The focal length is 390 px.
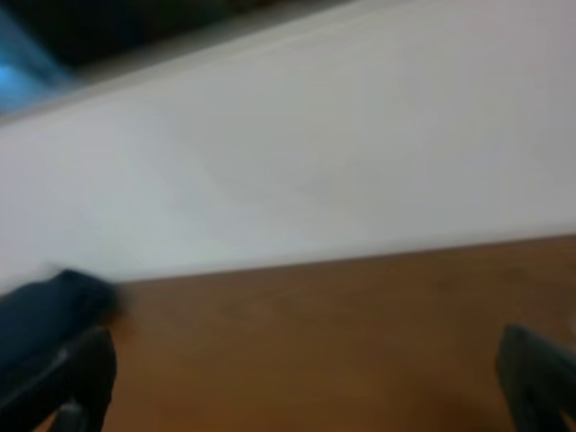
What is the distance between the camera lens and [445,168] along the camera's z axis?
52.7cm

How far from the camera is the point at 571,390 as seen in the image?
0.224 feet

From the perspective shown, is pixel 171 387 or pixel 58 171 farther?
pixel 58 171

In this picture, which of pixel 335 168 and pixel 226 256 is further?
pixel 226 256

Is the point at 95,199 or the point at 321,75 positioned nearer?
the point at 321,75

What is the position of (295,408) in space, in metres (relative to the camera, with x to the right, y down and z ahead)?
(0.009, 0.206, 0.416)

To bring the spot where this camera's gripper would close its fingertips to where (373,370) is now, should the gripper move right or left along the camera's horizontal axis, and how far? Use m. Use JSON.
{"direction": "right", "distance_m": 0.092}

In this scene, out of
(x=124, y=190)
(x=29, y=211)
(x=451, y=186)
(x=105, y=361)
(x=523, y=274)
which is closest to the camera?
(x=105, y=361)

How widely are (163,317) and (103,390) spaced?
0.567 metres

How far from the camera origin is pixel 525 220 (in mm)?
537

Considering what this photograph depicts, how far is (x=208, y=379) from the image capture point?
0.487 m

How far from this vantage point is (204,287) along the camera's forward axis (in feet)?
2.176

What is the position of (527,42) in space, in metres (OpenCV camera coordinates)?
(0.276, -0.200, 0.434)

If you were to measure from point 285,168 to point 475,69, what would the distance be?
0.923 ft

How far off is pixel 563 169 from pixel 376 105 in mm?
262

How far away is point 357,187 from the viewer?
568 mm

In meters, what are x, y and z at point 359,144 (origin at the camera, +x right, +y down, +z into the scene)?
(0.099, -0.098, 0.533)

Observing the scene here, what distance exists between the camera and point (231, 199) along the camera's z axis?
63.1cm

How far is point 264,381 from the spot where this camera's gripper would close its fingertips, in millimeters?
401

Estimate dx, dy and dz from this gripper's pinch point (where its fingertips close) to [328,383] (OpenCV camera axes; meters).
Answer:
(0.042, 0.152, 0.336)

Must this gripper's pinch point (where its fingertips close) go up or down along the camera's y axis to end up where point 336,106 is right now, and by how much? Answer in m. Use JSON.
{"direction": "up", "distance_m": 0.180}

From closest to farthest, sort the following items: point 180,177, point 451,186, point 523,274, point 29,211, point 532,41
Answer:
point 532,41
point 523,274
point 451,186
point 180,177
point 29,211

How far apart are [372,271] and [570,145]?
30.5cm

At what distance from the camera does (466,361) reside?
40.1 centimetres

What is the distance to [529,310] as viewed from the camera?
430 mm

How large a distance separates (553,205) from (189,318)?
1.811 feet

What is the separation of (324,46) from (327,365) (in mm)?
386
